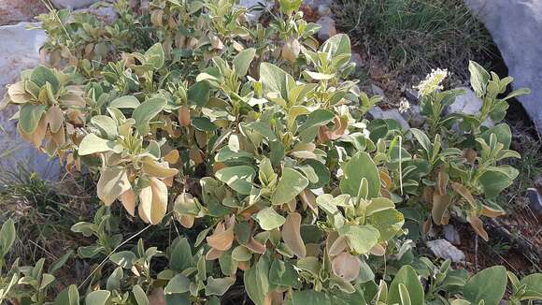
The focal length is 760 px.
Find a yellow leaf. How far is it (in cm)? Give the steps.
Location: (293, 235)
Edge pixels: (290, 213), (299, 257)
Apparent span = √((299 - 290)² + (257 - 213)²) = 45 px
Real span ≈ 5.4 cm
Depth = focal length × real span / apparent span = 760 × 5.4 / 45 = 91.2 cm
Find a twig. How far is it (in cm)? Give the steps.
Location: (111, 254)
Edge pixels: (78, 286), (151, 225)
Apparent span = √((151 - 78)² + (286 - 225)²) = 95 px
Real span ≈ 13.1 cm
Depth = focal length × real span / apparent span = 760 × 13.1 / 95 = 104.8 cm
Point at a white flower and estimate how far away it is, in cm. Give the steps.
Location: (432, 82)
Edge pixels: (418, 94), (447, 69)
Apparent span = √((447 - 418)² + (94 - 69)²) = 38 px
Real span ≈ 5.3 cm
Depth = focal length × real span / apparent span = 760 × 5.3 / 38 = 106.0 cm
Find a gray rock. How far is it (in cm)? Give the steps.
Location: (468, 105)
Edge pixels: (455, 98), (492, 122)
Apparent span = √((492 - 455)² + (122 - 98)²) = 44 px
Real span ≈ 8.5 cm
Depth = focal length × real span / apparent span = 760 × 8.5 / 44 = 146.8 cm
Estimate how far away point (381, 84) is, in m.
1.514
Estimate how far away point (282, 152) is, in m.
0.931
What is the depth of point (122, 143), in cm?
88.1
